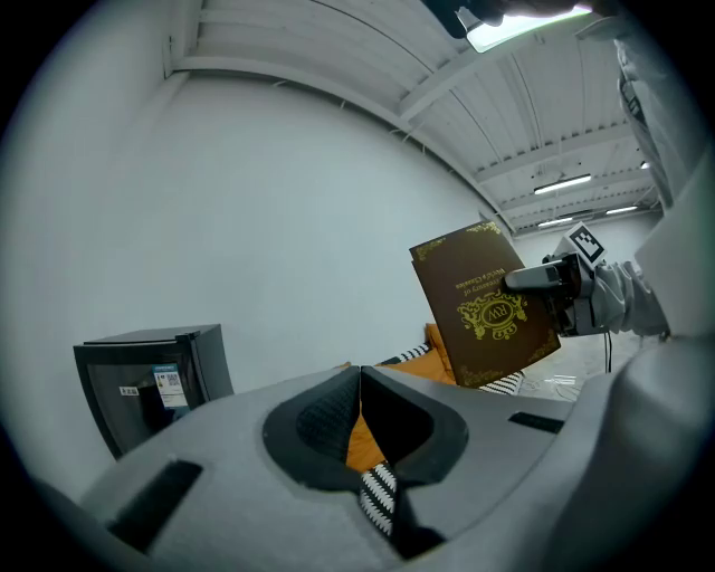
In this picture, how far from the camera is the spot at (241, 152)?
26.0 in
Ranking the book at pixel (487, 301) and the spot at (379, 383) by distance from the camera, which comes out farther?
The book at pixel (487, 301)
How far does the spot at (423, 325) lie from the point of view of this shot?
51.2 in
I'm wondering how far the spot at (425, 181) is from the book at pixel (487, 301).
74.3 in
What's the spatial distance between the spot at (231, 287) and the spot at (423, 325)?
51.6 in
